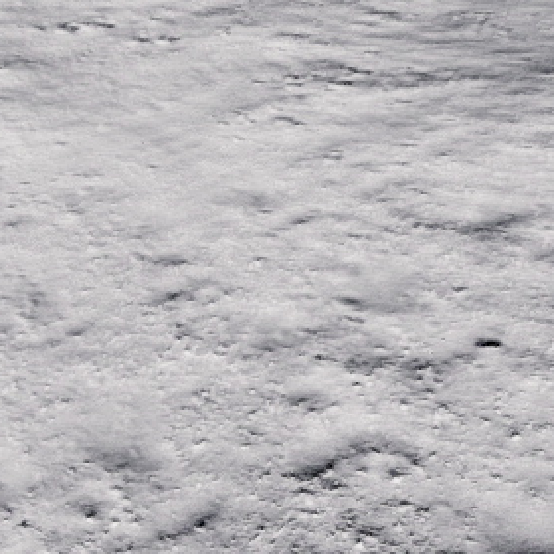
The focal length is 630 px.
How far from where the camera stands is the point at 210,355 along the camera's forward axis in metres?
8.80

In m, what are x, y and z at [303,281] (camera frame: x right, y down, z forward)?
(0.37, 0.12, 9.80)

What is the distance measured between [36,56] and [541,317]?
1667 centimetres

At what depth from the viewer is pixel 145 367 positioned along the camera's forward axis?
879 cm

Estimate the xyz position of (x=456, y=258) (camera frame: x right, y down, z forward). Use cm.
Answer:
(260, -23, 975)

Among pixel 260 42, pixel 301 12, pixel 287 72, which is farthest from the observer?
pixel 301 12

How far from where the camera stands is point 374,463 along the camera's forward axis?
22.8 ft

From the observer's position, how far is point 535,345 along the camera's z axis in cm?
806

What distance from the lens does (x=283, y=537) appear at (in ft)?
20.9

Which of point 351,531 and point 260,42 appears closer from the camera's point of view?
point 351,531

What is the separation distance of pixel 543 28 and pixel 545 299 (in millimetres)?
11180

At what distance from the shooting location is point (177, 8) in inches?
863

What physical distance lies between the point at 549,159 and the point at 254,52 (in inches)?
367

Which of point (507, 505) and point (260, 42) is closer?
point (507, 505)

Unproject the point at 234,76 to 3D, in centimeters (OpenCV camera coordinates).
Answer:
(-120, -514, 1697)

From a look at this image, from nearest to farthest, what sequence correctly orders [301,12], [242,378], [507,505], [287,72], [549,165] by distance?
[507,505]
[242,378]
[549,165]
[287,72]
[301,12]

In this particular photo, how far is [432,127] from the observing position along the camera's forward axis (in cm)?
1332

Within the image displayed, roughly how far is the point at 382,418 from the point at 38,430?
14.6 ft

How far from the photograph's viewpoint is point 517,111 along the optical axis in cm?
1334

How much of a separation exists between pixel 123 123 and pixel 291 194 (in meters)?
5.74

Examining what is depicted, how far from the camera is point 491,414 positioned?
728cm

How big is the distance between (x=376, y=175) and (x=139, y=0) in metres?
15.0

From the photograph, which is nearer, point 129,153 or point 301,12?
point 129,153
